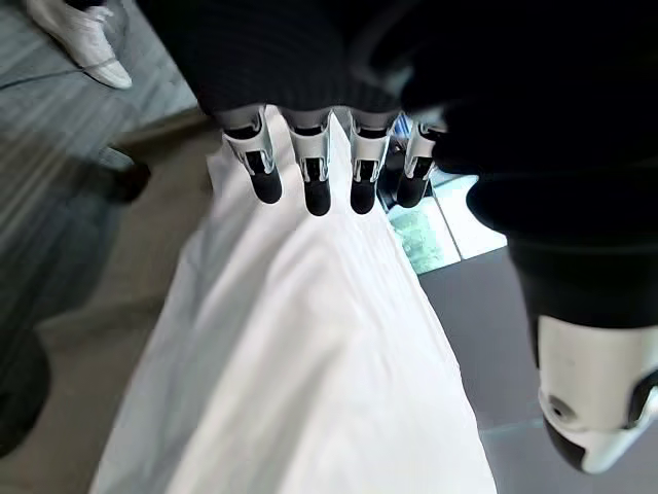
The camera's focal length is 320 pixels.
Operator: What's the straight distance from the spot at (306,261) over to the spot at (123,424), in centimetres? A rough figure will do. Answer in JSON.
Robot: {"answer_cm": 17}
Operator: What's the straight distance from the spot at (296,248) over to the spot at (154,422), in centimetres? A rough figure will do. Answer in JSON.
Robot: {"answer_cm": 16}
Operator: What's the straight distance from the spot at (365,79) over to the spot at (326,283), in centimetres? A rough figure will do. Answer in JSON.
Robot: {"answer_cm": 22}
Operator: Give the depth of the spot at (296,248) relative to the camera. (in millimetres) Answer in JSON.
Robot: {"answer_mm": 288}
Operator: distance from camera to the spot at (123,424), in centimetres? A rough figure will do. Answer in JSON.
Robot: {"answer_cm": 21}
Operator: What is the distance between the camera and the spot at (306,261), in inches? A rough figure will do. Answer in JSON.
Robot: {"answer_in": 11}
